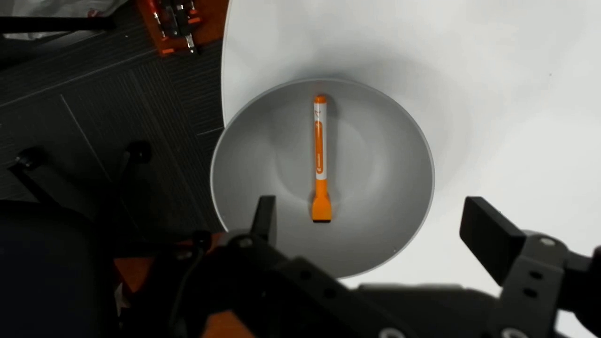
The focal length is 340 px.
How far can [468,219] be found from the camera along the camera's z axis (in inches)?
6.03

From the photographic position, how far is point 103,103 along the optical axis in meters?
1.055

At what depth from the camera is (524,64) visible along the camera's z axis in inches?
11.14

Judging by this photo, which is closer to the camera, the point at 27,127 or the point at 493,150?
the point at 493,150

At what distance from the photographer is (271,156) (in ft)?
1.048

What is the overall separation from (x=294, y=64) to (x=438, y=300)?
0.789ft

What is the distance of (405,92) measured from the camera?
297mm

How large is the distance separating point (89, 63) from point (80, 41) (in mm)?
63

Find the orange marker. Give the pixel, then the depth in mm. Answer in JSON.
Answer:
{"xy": [320, 150], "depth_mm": 309}

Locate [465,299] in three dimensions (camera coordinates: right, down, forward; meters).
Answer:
(0.043, 0.034, 0.091)

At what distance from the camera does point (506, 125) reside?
304mm

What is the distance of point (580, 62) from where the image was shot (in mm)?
280

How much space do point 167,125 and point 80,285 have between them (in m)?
0.509

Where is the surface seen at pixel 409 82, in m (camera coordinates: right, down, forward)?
(0.090, -0.075, 0.294)

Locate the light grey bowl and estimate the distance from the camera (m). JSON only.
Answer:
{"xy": [389, 178], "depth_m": 0.314}

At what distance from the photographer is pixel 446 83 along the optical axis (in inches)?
11.52

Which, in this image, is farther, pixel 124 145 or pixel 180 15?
pixel 124 145

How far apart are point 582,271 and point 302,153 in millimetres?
235

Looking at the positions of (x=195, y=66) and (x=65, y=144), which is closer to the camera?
(x=195, y=66)
